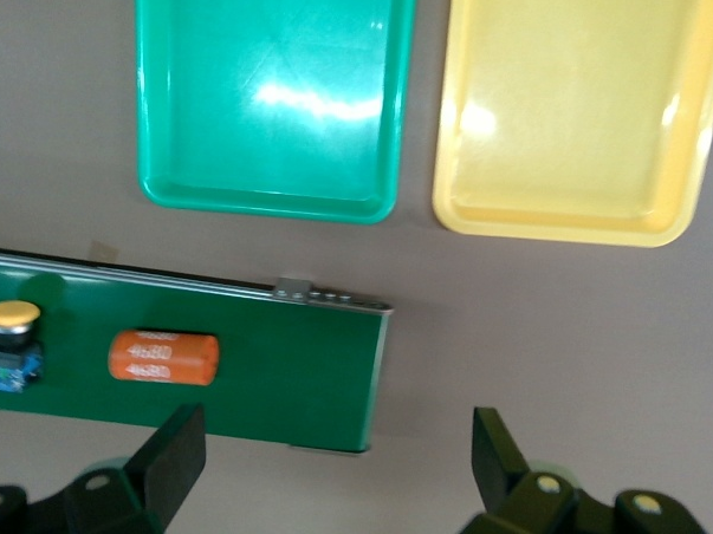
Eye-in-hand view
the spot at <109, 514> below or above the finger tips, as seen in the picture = below
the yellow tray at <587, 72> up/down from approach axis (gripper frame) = 204 mm up
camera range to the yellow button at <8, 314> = 413 mm
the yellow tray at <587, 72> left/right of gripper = right
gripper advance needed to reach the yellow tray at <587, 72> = 310 mm
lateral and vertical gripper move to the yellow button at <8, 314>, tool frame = 319 mm left, 26 mm down
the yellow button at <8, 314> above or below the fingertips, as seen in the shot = above
